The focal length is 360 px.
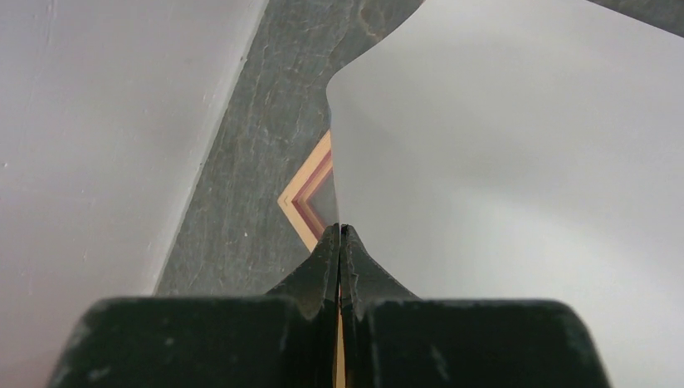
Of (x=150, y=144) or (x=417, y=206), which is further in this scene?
(x=150, y=144)

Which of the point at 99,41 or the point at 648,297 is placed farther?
the point at 99,41

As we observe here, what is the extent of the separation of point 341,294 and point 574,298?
0.657ft

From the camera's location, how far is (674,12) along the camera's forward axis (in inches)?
8.13

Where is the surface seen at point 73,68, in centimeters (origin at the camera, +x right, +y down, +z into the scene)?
(-26.9, -12.6, 35.8)

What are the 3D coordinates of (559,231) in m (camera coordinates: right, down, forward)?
(0.139, 0.024, 0.227)

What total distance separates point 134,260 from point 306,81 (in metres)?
0.394

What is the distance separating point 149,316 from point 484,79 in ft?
0.885

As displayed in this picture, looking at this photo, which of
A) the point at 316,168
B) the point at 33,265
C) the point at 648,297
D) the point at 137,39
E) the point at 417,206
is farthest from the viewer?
the point at 33,265

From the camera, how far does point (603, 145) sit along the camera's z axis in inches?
8.48

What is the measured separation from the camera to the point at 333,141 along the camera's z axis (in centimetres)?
31.2

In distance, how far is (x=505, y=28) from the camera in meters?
0.254

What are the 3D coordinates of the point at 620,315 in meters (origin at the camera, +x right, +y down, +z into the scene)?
(0.162, 0.070, 0.206)

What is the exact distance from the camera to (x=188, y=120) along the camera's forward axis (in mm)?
471

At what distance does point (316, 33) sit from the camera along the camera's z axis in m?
0.374

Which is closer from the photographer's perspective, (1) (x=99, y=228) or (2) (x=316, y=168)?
(2) (x=316, y=168)

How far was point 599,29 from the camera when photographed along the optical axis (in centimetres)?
22.4

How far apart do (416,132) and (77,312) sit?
0.567 metres

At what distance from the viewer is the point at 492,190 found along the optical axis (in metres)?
0.249

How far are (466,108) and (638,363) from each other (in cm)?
18.5

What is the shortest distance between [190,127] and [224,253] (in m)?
0.175

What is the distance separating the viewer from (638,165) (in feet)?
0.670

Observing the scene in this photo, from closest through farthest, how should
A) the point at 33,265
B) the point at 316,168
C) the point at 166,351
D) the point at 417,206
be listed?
the point at 166,351, the point at 417,206, the point at 316,168, the point at 33,265
